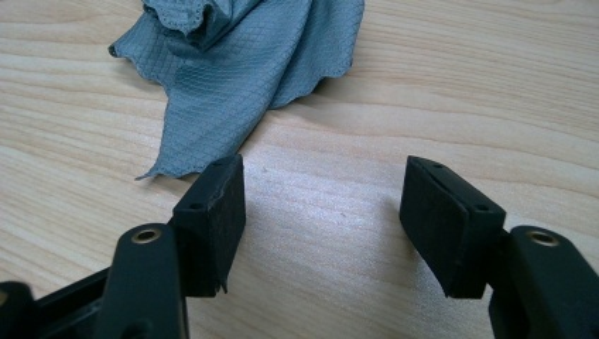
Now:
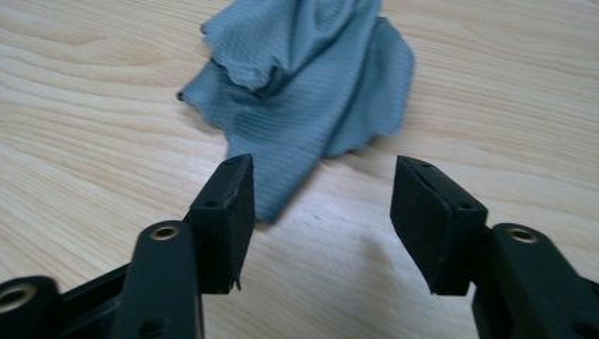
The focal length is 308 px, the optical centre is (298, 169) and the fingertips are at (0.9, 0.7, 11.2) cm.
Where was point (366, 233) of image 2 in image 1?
[317, 183]
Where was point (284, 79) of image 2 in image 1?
[226, 26]
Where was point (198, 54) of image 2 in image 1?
[136, 9]
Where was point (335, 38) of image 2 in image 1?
out of view
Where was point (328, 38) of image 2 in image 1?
out of view
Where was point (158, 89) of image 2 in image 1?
[91, 47]
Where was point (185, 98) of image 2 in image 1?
[118, 51]
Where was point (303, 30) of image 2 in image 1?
out of view
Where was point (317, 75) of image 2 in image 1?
[261, 21]
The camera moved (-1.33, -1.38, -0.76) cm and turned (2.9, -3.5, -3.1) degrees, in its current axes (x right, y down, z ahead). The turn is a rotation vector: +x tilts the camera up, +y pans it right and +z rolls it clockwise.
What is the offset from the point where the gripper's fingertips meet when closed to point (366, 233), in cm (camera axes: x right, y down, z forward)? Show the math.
Same point in image 1: (317, 183)
Lens distortion: small
Corrected for the turn = (317, 183) rotated by (-2.9, 3.5, 3.1) degrees = (335, 200)
Parallax in y = 200 - 233 = -33 px
Pixels from centre = 200 - 169 = 31 px
Depth = (focal length · move down - pixels from centre · move ahead) / parallax = (308 · (-1.38) - 31 · (-0.76)) / (-33) = (-425.04 - (-23.56)) / (-33) = -401.48 / (-33) = 12.2 cm
Right of the camera = (x - centre x) · depth / focal length = (366 - 298) · 12.2 / 308 = 2.7 cm
Down from the camera = (y - centre y) · depth / focal length = (233 - 169) · 12.2 / 308 = 2.5 cm
From the fingertips = (right, down, depth) - fingertips = (2.7, 2.5, 12.2) - (0.9, 0.7, 11.2) = (1.8, 1.8, 1.0) cm
Would closing now pinch that exact spot? no
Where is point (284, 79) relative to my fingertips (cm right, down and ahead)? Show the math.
Same point in image 1: (226, 26)
Lens distortion: small
Corrected for the turn = (226, 26) rotated by (-2.9, 3.5, 3.1) degrees = (254, 43)
Parallax in y = 43 - 79 = -36 px
Pixels from centre = 43 - 169 = -126 px
Depth = (focal length · move down - pixels from centre · move ahead) / parallax = (308 · (-1.38) - (-126) · (-0.76)) / (-36) = (-425.04 - 95.76) / (-36) = -520.8 / (-36) = 14.5 cm
Right of the camera = (x - centre x) · depth / focal length = (284 - 298) · 14.5 / 308 = -0.7 cm
Down from the camera = (y - centre y) · depth / focal length = (79 - 169) · 14.5 / 308 = -4.2 cm
From the fingertips = (right, down, depth) - fingertips = (-0.7, -4.2, 14.5) - (0.9, 0.7, 11.2) = (-1.6, -4.9, 3.3) cm
Would closing now pinch that exact spot? no
